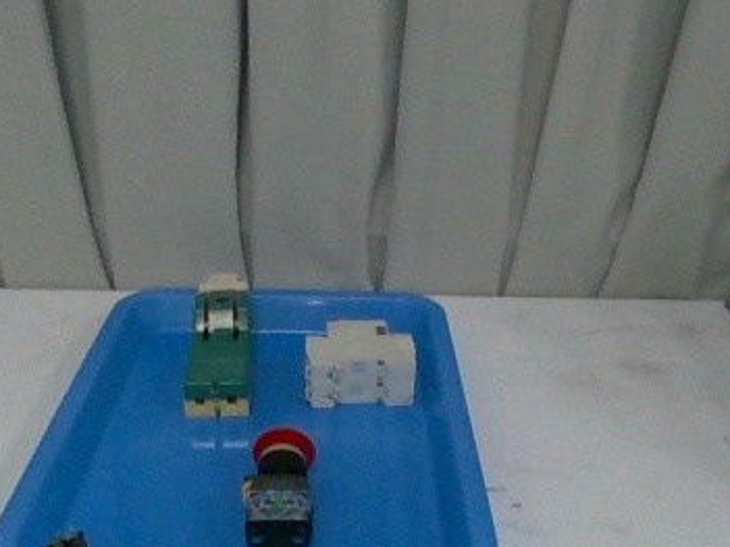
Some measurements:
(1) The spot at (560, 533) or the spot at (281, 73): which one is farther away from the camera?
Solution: spot at (281, 73)
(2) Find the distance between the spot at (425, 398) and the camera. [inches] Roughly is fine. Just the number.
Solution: 24
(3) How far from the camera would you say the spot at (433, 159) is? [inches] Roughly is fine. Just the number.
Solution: 27
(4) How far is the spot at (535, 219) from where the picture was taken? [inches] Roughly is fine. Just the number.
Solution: 28
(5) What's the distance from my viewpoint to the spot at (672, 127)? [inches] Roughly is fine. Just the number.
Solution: 27
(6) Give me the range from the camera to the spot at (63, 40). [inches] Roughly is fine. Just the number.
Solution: 26
